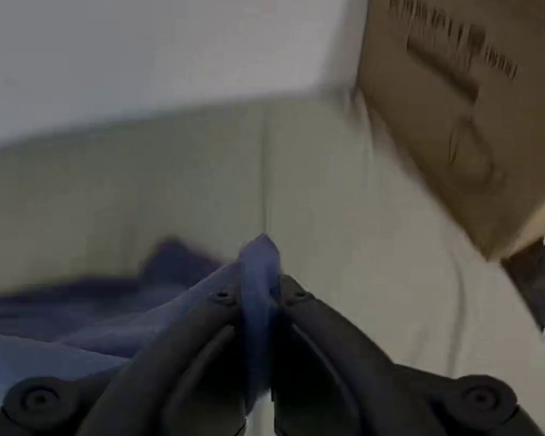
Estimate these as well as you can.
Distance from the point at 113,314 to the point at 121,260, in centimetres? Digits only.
9.6
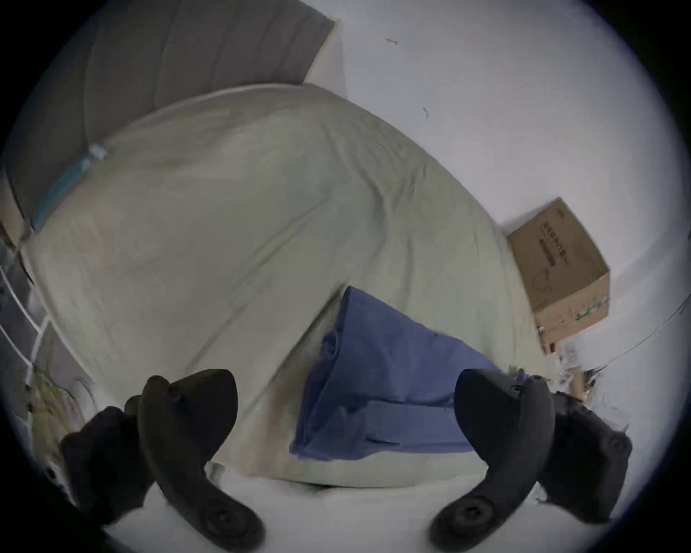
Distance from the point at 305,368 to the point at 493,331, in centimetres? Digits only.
41.6
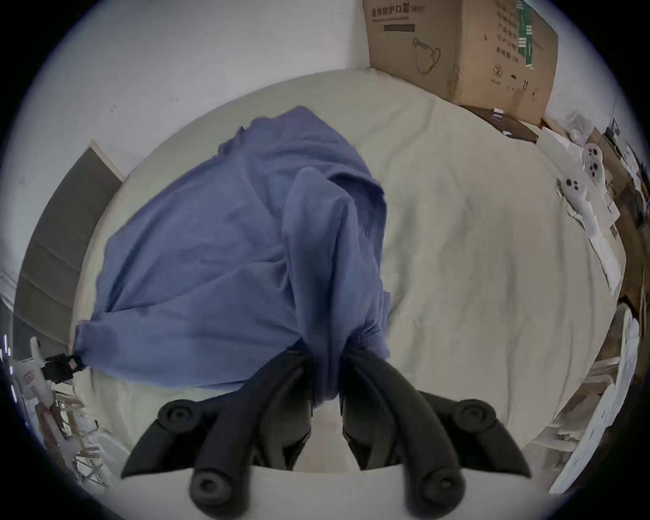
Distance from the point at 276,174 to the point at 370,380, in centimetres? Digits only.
23.8
